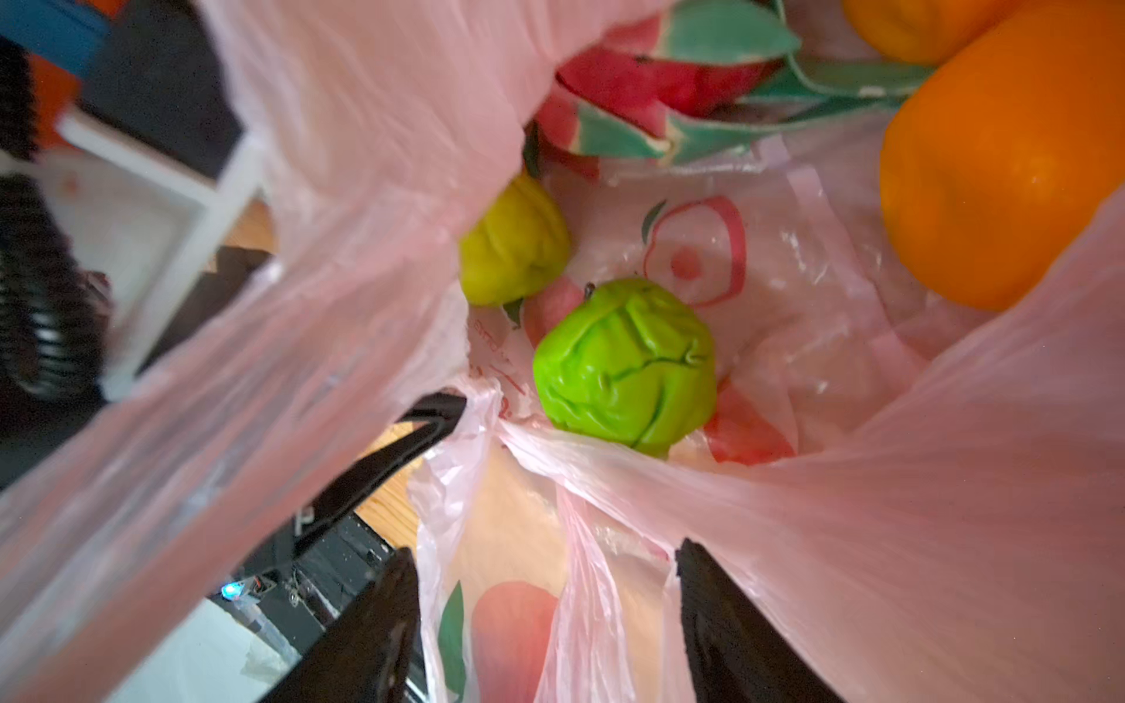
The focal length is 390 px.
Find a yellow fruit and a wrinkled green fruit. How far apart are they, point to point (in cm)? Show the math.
Yellow fruit: at (517, 245), depth ≈ 16.5 cm
Wrinkled green fruit: at (627, 359), depth ≈ 13.3 cm
Offset in the image plane ≈ 5.9 cm
Depth offset = 16.5 − 13.3 = 3.2 cm
Total distance = √(offset in the image plane² + depth offset²) = √(5.9² + 3.2²) = 6.7 cm
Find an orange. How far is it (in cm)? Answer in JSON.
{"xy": [1002, 164], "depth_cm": 9.9}
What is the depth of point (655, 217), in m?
0.188
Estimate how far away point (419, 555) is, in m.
0.235
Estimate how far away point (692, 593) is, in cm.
8.5
